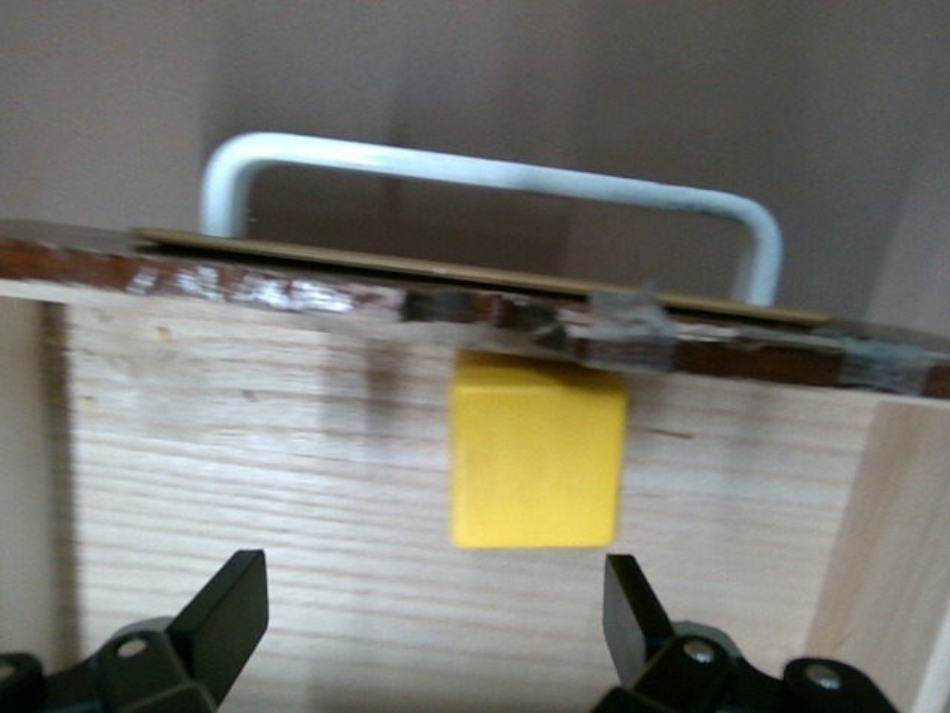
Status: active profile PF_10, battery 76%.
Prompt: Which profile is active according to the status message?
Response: The active profile is PF_10.

Prompt: How far sideways, vertically and forward or back is the block seen at [533, 452] from the tool tip? In inches, please.
Response: 1.0 inches right, then 1.3 inches up, then 0.2 inches forward

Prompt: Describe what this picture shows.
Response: A gripper's two black fingers point into a pale wooden drawer holding a yellow block, with a light-coloured handle on the drawer's front.

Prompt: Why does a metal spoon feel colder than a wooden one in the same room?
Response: Metal conducts heat away from your hand faster than wood does.

Prompt: How far to go forward till I'm level with the handle seen at [492, 173]? In inches, please.
Response: 0.3 inches

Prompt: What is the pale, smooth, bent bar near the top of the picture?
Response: A drawer handle

